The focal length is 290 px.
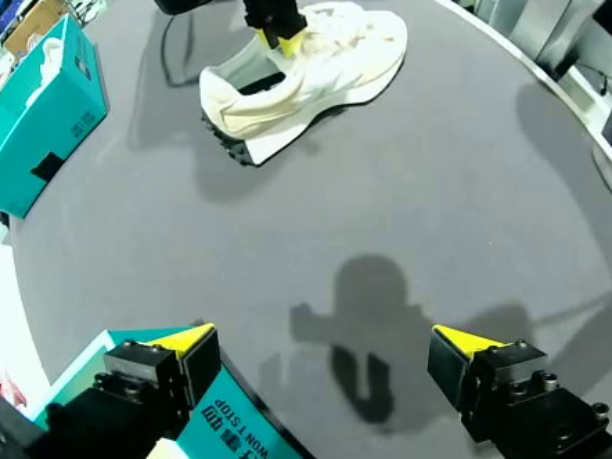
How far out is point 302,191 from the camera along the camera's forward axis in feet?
1.042

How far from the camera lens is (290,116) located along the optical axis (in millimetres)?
302

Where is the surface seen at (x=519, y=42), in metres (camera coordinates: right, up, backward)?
(0.549, 0.503, -0.498)

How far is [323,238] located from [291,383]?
6.10 inches

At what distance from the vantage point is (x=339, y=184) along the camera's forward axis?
31.4cm

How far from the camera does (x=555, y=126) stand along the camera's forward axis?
0.297m

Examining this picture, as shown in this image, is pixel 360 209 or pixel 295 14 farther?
pixel 360 209

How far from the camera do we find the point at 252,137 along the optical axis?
304 millimetres

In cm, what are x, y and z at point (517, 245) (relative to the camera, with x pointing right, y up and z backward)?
(23.7, -1.9, -26.9)

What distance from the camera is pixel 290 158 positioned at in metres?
0.330

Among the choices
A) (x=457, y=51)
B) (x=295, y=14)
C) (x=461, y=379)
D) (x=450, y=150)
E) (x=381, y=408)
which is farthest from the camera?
(x=457, y=51)

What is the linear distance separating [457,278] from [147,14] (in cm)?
83.4

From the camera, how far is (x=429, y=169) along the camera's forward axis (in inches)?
12.00

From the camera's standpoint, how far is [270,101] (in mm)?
263

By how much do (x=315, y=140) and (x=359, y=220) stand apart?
0.110 m

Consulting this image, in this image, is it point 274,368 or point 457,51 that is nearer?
point 274,368

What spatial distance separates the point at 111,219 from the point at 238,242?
0.208m

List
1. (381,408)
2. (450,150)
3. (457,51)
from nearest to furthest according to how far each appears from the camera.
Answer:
(381,408)
(450,150)
(457,51)

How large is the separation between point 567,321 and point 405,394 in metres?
0.221

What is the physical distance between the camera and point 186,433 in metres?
0.154

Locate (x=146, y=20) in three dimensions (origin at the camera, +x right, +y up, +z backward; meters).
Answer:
(-0.400, 0.490, -0.486)

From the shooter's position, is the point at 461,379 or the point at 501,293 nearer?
the point at 461,379

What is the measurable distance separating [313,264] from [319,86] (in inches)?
7.28
